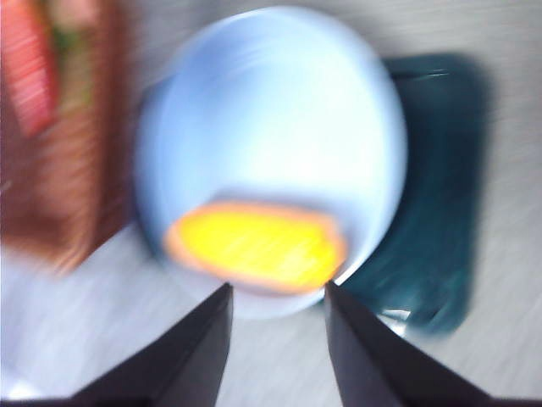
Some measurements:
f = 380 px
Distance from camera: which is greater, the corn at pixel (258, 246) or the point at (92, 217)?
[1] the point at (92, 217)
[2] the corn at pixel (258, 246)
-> [1] the point at (92, 217)
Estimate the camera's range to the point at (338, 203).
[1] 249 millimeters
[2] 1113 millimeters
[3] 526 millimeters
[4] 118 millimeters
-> [1] 249 millimeters
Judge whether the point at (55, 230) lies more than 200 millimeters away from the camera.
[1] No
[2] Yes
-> [2] Yes
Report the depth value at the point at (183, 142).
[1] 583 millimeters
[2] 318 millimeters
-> [2] 318 millimeters
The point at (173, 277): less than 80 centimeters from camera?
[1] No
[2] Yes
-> [2] Yes
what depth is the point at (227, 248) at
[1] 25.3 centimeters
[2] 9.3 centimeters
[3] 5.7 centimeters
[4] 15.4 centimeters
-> [1] 25.3 centimeters
